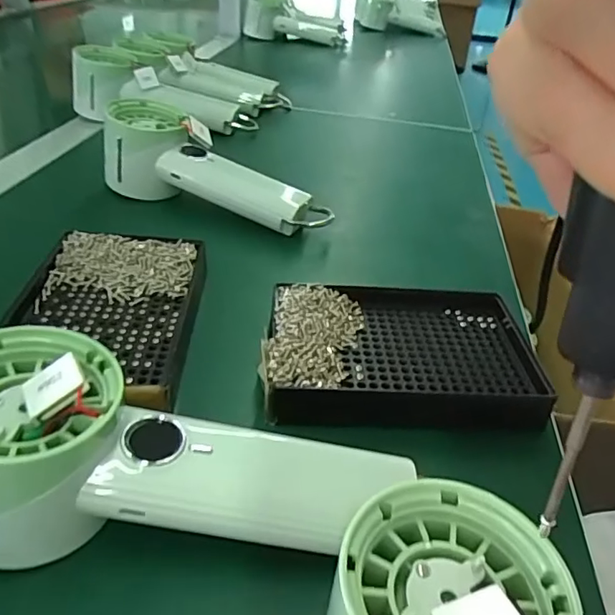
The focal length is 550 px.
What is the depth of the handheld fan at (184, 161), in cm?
44.2
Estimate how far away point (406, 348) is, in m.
0.29
